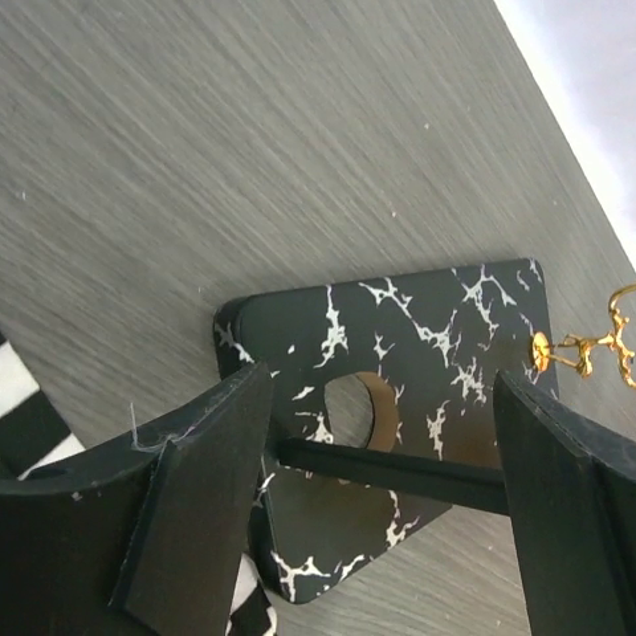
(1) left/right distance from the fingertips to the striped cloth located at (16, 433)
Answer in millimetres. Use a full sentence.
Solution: With respect to the gripper tips, the lateral displacement of the striped cloth located at (16, 433) is 119mm left.
